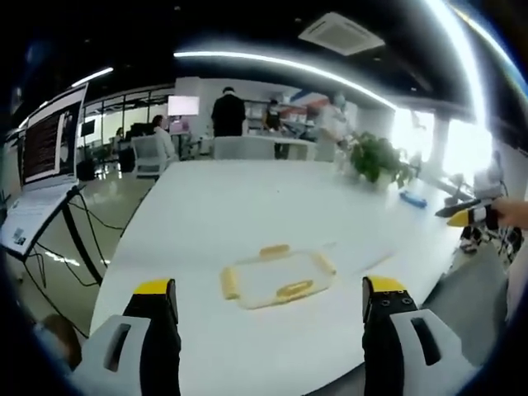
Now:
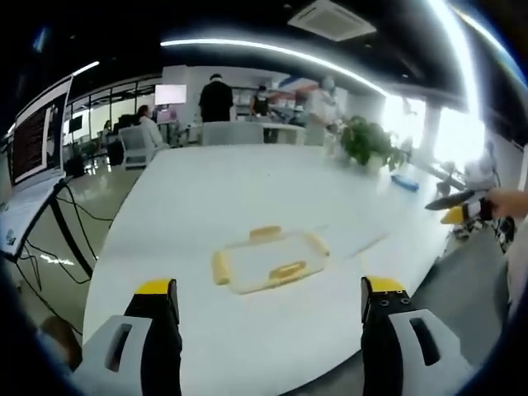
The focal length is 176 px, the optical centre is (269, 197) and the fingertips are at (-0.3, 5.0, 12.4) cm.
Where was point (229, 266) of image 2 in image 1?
[238, 282]
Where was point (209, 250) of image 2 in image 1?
[220, 265]
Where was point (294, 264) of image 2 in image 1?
[302, 283]
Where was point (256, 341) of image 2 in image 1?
[262, 353]
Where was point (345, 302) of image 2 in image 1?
[349, 319]
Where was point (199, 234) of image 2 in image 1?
[209, 249]
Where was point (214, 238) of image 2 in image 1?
[224, 254]
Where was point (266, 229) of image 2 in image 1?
[276, 248]
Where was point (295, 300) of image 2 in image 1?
[301, 317]
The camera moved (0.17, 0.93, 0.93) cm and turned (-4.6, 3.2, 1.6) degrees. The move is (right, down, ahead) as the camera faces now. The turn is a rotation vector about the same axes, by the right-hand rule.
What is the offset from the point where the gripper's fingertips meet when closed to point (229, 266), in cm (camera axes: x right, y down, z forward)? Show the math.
Same point in image 1: (238, 282)
Lens distortion: small
Corrected for the turn = (238, 282) rotated by (4.6, -3.2, -1.6) degrees = (231, 267)
Disparity in x = 231 − 229 = 2 px, too small to triangulate
Depth ≈ 26.6 cm
Right of the camera ≈ -6.5 cm
Down from the camera ≈ 11.3 cm
From the fingertips = (right, down, depth) − fingertips = (-6.5, 11.3, 26.6) − (-0.3, 5.0, 12.4) = (-6.2, 6.3, 14.2) cm
Would closing now pinch that exact spot? no
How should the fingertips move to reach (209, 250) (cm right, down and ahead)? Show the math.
Same point in image 1: (220, 265)
Lens distortion: small
Corrected for the turn = (220, 265) rotated by (4.6, -3.2, -1.6) degrees = (212, 252)
Disparity in x = 212 − 209 = 3 px, too small to triangulate
Depth ≈ 29.3 cm
Right of the camera ≈ -10.7 cm
Down from the camera ≈ 9.5 cm
From the fingertips = (right, down, depth) − fingertips = (-10.7, 9.5, 29.3) − (-0.3, 5.0, 12.4) = (-10.4, 4.5, 16.9) cm
Would closing now pinch that exact spot? no
